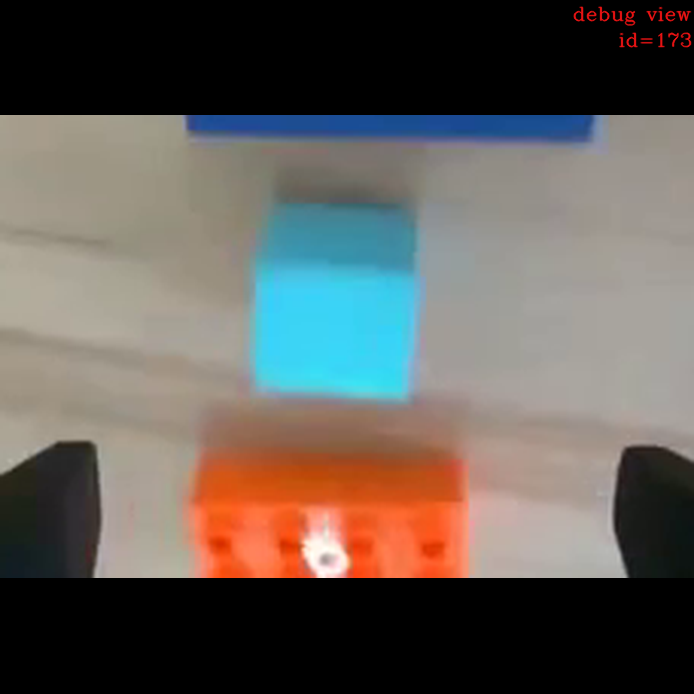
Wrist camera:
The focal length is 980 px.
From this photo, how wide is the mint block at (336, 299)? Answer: 3.1 centimeters
